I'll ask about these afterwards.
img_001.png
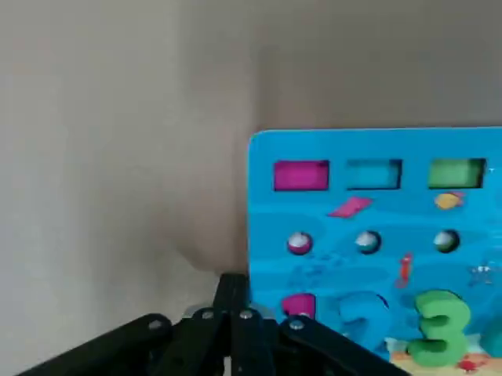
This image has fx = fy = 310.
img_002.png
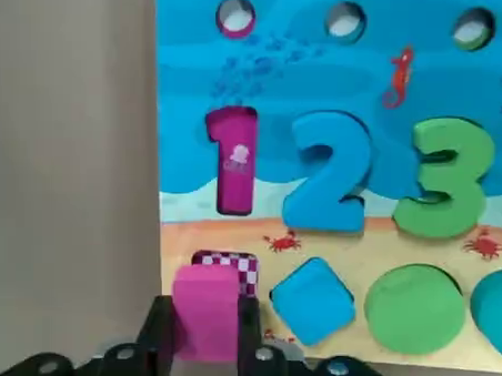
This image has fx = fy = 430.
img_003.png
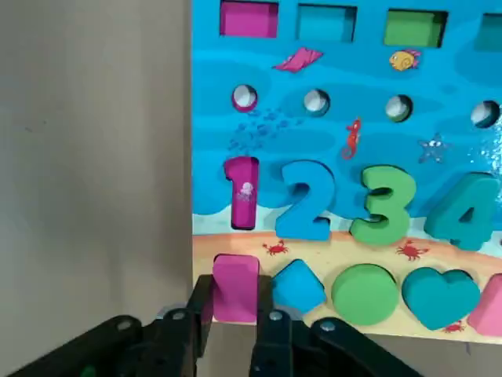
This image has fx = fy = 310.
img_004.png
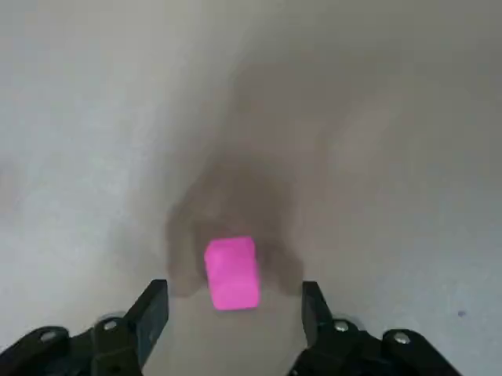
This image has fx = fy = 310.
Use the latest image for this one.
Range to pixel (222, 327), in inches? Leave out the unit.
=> 6.4
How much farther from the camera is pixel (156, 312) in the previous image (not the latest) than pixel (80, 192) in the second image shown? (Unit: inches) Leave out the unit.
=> 1.0
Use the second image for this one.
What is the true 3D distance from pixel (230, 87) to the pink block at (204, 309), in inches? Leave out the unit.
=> 2.9
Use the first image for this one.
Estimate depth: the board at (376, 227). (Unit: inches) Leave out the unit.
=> 5.4
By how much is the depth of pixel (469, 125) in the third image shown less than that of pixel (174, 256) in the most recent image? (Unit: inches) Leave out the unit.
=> 1.1
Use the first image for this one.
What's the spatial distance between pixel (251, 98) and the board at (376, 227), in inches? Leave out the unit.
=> 3.2
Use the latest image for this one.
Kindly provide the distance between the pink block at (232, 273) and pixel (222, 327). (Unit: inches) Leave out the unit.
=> 1.6
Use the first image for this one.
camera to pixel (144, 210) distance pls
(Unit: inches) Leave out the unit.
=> 5.8
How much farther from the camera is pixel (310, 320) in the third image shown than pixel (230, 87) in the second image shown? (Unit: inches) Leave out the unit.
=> 1.2
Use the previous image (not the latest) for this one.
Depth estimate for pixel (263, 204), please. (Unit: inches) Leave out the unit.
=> 5.6
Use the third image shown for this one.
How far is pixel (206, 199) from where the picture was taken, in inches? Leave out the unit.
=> 5.6
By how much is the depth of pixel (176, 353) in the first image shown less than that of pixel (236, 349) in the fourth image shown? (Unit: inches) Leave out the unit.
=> 3.4
